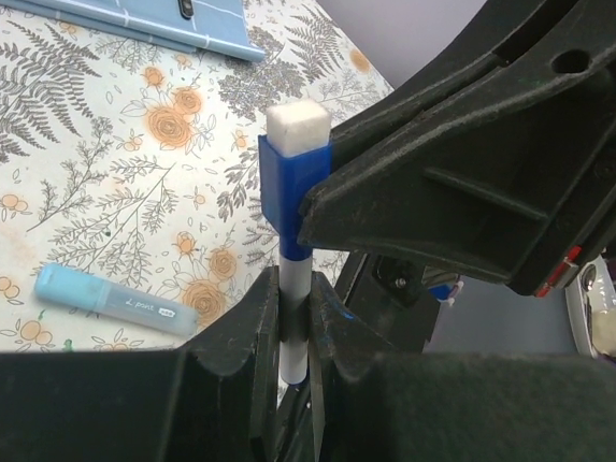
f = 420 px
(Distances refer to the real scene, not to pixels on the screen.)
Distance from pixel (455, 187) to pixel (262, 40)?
479 millimetres.
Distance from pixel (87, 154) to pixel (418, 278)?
392 millimetres.
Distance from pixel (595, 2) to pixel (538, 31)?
15 millimetres.
